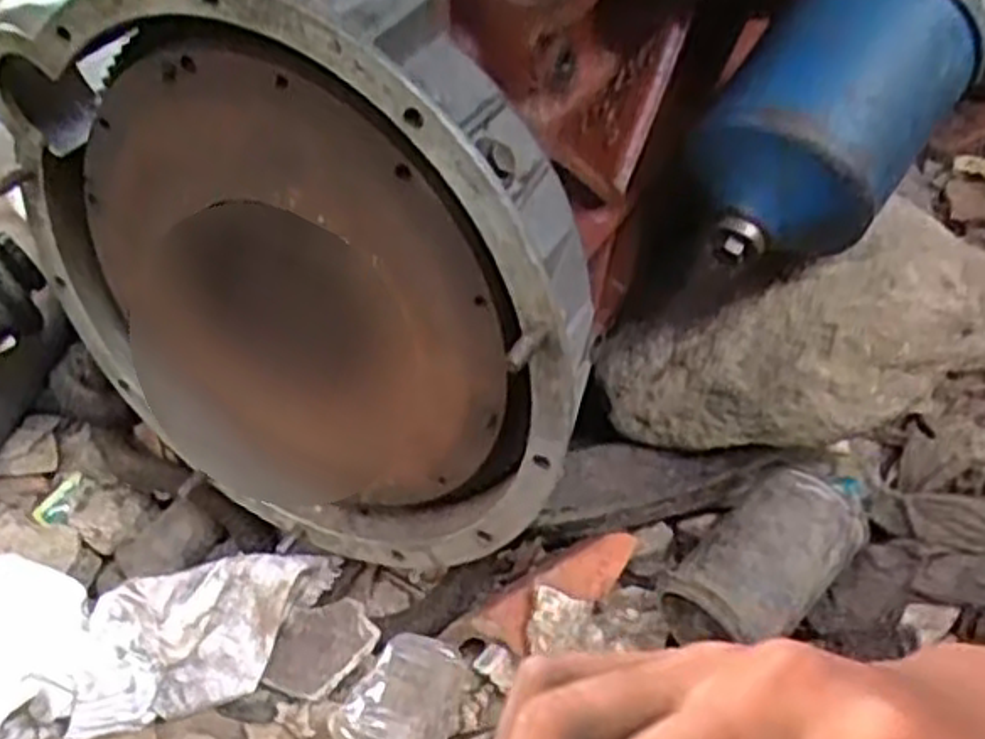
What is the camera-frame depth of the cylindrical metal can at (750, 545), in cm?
65.1
